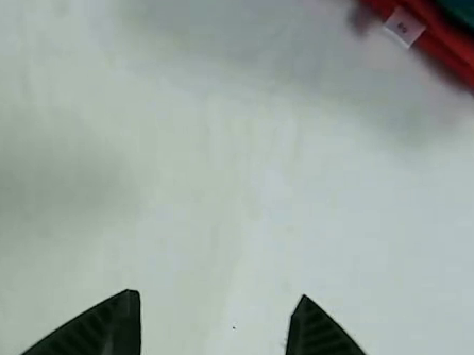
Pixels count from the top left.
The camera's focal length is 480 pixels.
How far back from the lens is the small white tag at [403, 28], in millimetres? 194mm
